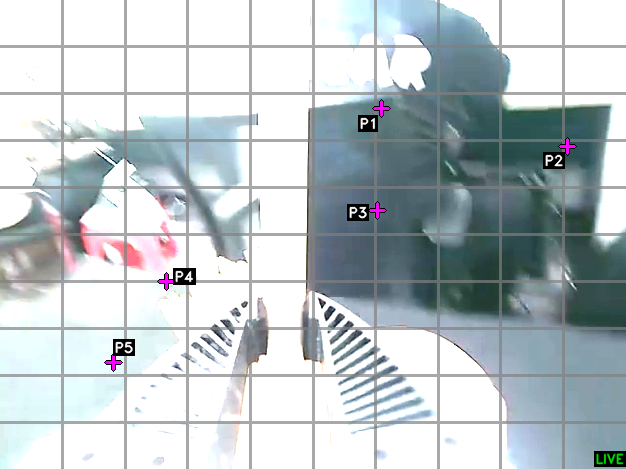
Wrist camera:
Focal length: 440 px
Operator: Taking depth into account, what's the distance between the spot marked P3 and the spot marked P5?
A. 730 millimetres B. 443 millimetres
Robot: B
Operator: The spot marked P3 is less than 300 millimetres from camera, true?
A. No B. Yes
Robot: A
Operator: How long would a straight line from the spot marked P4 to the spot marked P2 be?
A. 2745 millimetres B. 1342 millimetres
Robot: B
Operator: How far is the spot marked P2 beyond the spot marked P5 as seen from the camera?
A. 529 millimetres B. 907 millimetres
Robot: B
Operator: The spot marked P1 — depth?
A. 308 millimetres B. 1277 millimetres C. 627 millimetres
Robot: C
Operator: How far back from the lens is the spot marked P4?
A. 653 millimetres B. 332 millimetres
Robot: A
